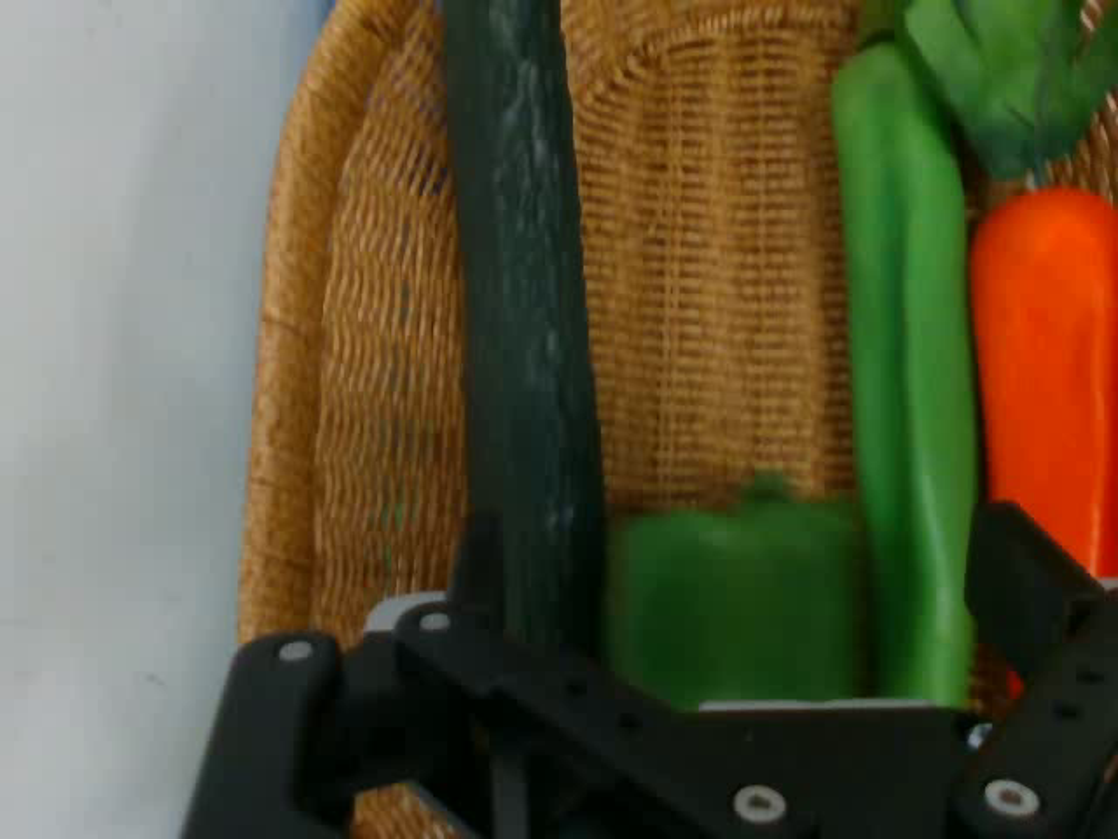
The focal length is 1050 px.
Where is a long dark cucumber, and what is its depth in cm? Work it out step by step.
Position in the image: (521, 350)
Endpoints: (467, 329), (585, 323)
Span in the image = √((585 - 467)² + (329 - 323)²) = 118 px
Physical span ≈ 3.3 cm
Depth = focal length · physical span / span in the image = 1050 · 3.3 / 118 = 29.4 cm
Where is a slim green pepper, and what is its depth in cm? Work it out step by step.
Position in the image: (907, 350)
Endpoints: (851, 378), (971, 370)
Span in the image = √((971 - 851)² + (378 - 370)²) = 120 px
Physical span ≈ 3.1 cm
Depth = focal length · physical span / span in the image = 1050 · 3.1 / 120 = 27.1 cm
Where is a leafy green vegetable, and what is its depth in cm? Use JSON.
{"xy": [1014, 72], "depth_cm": 27.8}
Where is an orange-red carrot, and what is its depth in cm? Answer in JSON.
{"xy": [1048, 367], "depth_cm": 27.2}
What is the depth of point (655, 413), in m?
0.33
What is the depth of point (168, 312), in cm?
36.7
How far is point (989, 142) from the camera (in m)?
0.29
